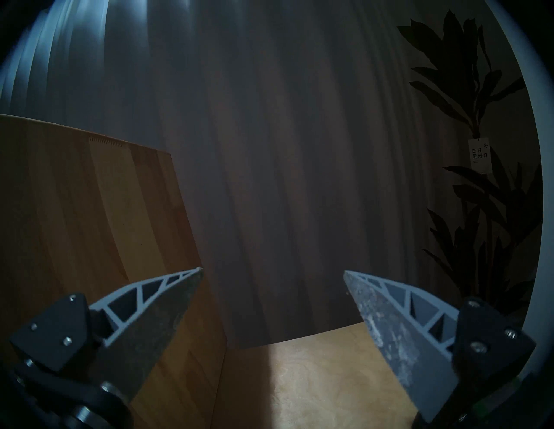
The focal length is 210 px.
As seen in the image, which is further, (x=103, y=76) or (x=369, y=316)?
(x=103, y=76)

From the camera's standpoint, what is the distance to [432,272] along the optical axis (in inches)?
36.37

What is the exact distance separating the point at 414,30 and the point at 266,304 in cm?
118.5

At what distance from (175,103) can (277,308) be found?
961mm

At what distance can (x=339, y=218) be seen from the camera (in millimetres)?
869

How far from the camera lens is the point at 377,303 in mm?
79

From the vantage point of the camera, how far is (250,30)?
0.767 metres

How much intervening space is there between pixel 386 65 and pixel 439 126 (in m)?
0.367

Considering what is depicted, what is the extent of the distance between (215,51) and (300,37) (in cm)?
35.6

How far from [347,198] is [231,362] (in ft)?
2.331

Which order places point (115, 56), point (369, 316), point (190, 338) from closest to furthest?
1. point (369, 316)
2. point (190, 338)
3. point (115, 56)

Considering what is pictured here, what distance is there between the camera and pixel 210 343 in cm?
32.1

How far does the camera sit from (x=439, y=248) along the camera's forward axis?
2.973ft

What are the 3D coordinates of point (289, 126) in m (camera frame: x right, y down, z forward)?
(0.062, -0.338, 0.807)

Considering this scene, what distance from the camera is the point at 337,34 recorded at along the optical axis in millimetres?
777

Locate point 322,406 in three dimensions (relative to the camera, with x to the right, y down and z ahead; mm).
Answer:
(65, 259, 239)

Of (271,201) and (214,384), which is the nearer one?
(214,384)

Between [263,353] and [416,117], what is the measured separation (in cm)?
104.8

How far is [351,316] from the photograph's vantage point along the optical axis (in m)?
0.929

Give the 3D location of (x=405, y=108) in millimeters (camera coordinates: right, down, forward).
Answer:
(568, -451, 828)

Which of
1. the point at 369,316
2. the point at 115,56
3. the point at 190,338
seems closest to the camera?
the point at 369,316

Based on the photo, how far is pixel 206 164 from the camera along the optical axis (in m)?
0.831

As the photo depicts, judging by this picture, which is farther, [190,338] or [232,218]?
[232,218]
